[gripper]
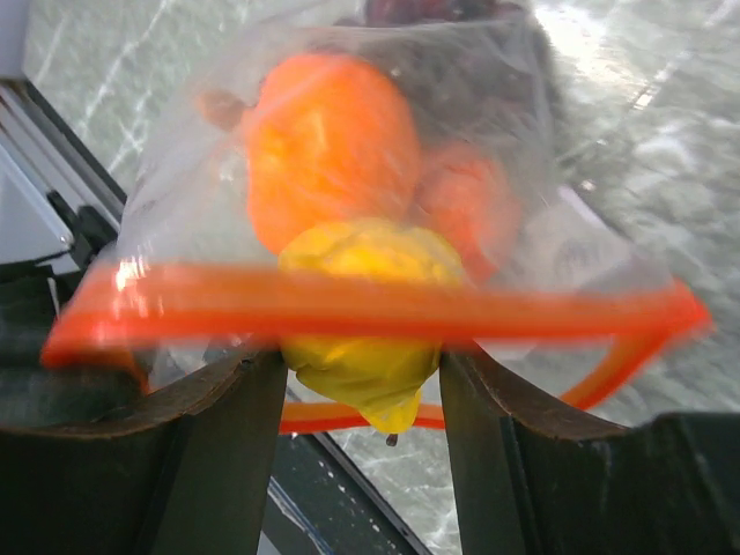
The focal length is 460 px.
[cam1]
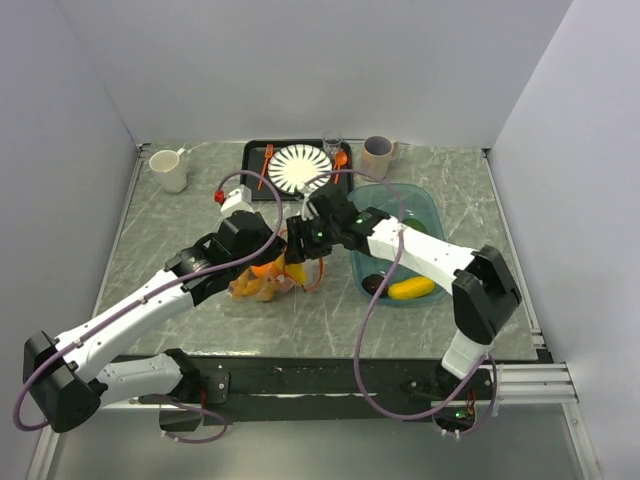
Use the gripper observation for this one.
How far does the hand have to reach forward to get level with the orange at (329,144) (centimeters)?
5.4
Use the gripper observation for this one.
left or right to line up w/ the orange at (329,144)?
left
